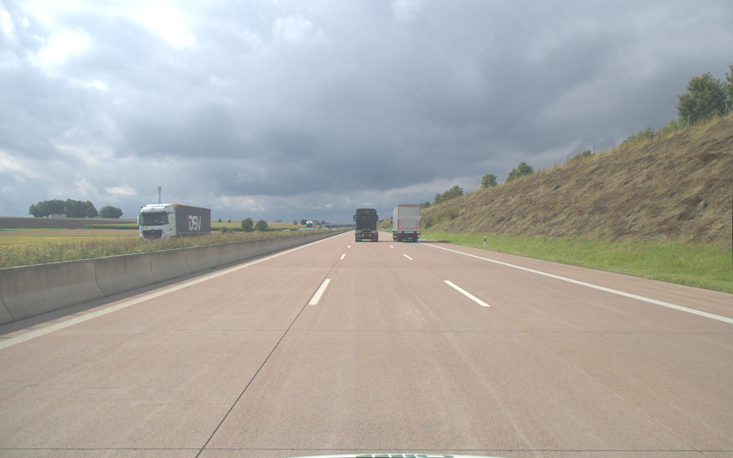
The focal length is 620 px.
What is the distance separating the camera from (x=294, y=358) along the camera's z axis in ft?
23.6

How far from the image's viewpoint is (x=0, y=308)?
9594 millimetres

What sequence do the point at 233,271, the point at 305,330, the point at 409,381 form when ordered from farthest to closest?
the point at 233,271 → the point at 305,330 → the point at 409,381

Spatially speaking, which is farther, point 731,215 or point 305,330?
point 731,215

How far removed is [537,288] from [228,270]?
434 inches

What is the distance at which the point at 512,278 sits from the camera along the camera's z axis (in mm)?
18855

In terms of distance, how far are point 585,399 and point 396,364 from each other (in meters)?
2.12

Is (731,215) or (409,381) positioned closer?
(409,381)

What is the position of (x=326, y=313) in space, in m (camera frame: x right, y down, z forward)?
(-0.82, 1.50, 11.05)

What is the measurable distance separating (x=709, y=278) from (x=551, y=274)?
4.65 metres

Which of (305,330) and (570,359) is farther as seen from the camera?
(305,330)

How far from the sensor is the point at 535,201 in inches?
2632

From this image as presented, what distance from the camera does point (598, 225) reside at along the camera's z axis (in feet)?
133

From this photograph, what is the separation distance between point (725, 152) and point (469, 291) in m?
28.7

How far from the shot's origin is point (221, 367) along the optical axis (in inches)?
263

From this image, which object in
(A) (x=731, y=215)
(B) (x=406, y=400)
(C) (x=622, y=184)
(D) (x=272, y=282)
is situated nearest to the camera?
(B) (x=406, y=400)

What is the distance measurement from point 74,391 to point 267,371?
6.06ft

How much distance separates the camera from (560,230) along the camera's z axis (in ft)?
153

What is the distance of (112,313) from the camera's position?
10846 mm

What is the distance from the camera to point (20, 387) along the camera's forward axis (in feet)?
19.3

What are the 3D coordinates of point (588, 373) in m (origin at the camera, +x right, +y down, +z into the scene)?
(2.26, 1.48, 6.46)

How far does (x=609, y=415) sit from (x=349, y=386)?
2.35 m

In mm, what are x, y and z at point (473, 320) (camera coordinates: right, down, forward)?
(1692, 1511, 10282)
